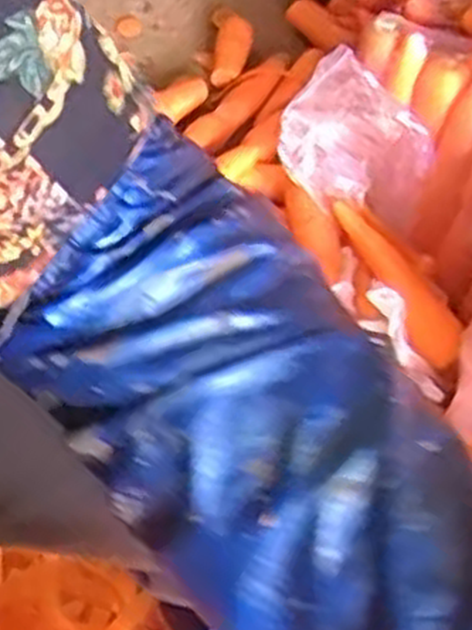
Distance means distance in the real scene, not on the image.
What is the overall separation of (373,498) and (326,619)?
3.8 cm

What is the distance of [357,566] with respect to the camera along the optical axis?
276 mm

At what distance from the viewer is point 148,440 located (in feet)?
0.968

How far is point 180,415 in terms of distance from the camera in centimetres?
28.9

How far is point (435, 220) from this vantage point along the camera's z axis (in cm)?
91.8

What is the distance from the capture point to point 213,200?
310 mm

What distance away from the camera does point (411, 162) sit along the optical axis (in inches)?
33.91

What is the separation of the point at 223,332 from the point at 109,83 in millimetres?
85

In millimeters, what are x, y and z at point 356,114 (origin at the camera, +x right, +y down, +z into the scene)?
(104, -177, 825)

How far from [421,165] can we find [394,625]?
0.647 metres

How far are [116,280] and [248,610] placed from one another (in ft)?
0.371

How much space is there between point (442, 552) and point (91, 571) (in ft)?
1.432

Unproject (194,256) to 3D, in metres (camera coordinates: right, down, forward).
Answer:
(-0.014, -0.019, 0.299)

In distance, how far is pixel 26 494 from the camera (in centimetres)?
39.6

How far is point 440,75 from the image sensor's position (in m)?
0.881

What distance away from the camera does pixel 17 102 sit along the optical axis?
0.811 ft

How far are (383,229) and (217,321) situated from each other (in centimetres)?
70.7

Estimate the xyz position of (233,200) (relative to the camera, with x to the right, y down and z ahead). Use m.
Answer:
(-0.001, -0.039, 0.314)
